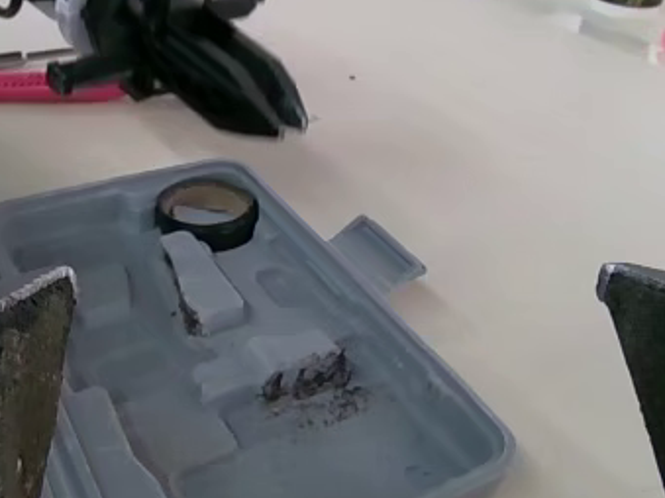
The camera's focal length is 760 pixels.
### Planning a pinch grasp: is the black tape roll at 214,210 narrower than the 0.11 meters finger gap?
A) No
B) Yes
B

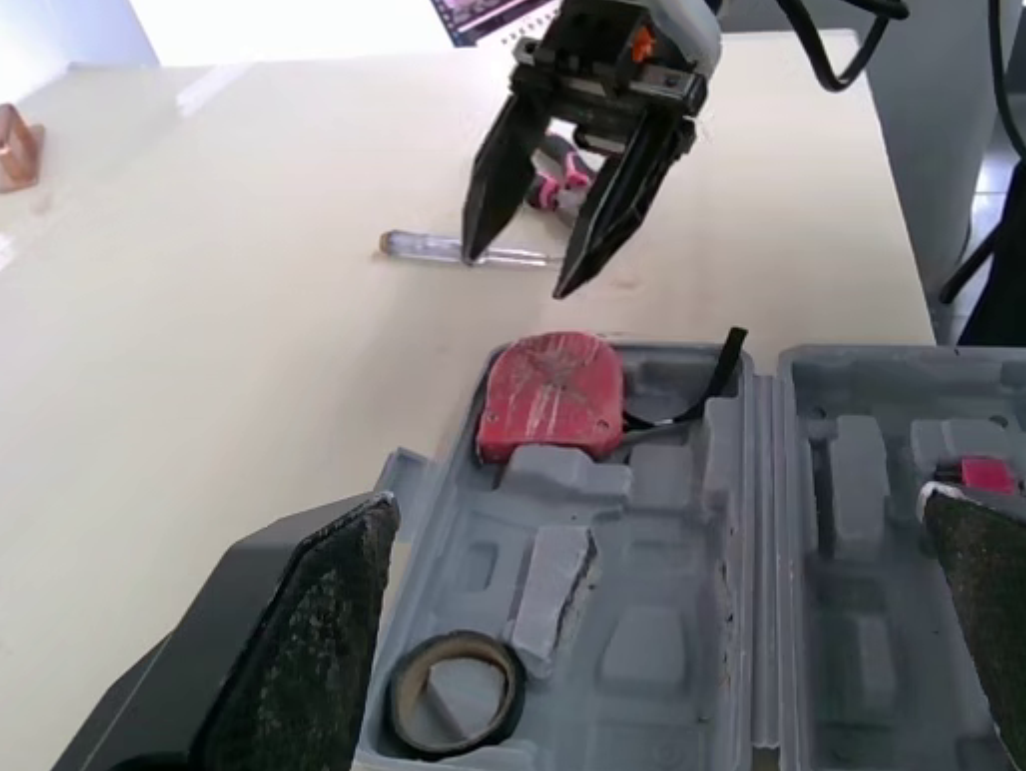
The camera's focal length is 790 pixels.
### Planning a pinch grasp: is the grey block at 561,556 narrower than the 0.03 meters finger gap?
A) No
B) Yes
B

